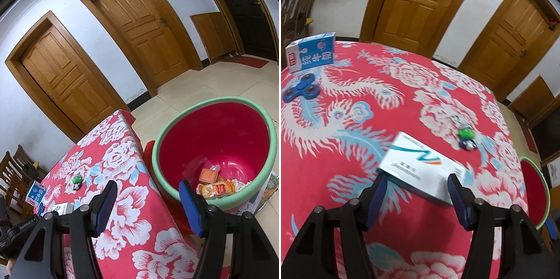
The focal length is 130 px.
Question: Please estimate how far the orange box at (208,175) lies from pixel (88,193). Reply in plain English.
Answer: The vector from the orange box at (208,175) to pixel (88,193) has a length of 1.1 feet.

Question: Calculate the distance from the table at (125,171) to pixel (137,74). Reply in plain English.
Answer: The vector from the table at (125,171) to pixel (137,74) has a length of 5.4 feet.

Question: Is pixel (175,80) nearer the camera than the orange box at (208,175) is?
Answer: No.

